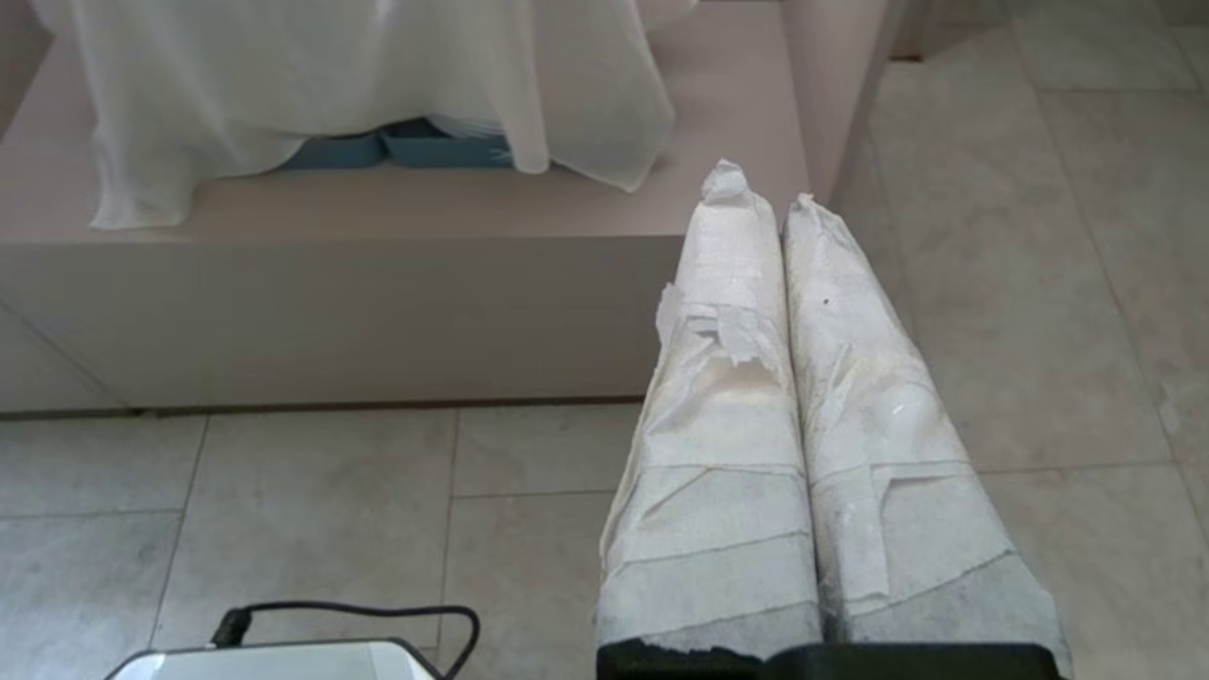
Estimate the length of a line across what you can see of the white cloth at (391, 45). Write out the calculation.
Real size ≈ 48.7 cm
Opposite edges: (70, 39), (649, 51)
Size in the image = √((649 − 70)² + (51 − 39)²) = 579 px
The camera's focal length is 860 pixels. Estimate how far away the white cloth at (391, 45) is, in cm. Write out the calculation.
Depth = focal length × real size / size in the image = 860 × 48.7 / 579 = 72.3 cm
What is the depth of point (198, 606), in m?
1.03
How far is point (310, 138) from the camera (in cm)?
82.6
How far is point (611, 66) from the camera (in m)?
0.77
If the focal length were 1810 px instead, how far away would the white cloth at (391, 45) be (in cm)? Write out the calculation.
Depth = focal length × real size / size in the image = 1810 × 48.7 / 579 = 152.2 cm
